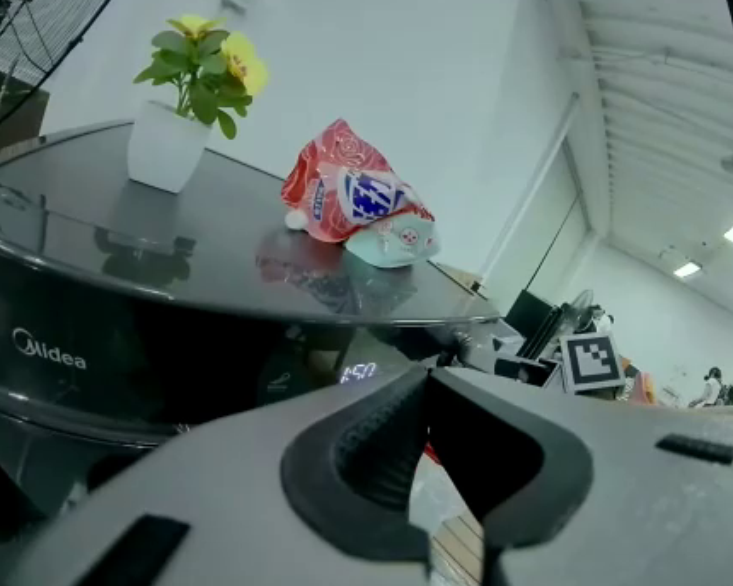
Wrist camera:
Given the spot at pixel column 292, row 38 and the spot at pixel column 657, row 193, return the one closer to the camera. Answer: the spot at pixel column 292, row 38
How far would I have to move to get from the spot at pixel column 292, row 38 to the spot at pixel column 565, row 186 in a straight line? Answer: 3.07 m
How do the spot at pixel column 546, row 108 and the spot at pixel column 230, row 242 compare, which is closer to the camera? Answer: the spot at pixel column 230, row 242
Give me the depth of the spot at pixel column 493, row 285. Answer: 2.39 m
